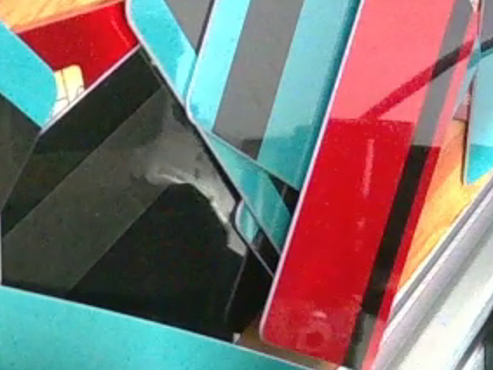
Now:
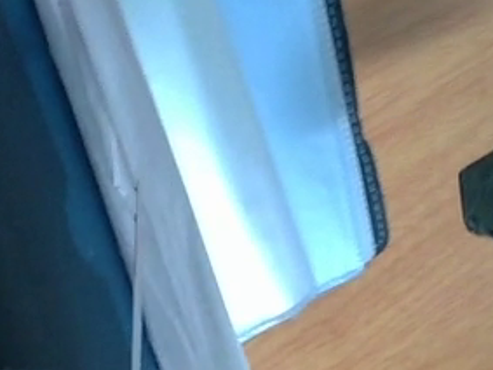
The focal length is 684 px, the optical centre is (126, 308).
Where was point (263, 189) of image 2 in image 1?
out of view
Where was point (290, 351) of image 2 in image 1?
out of view
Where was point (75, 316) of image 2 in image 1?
out of view
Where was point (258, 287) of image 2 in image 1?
out of view
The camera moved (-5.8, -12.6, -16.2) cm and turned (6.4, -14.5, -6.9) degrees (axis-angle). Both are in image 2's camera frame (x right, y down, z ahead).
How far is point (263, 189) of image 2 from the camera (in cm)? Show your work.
In image 1: out of view, so can't triangulate
Estimated depth ≈ 16.6 cm
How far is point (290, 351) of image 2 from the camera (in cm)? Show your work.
In image 1: out of view, so can't triangulate
Estimated depth ≈ 20.5 cm
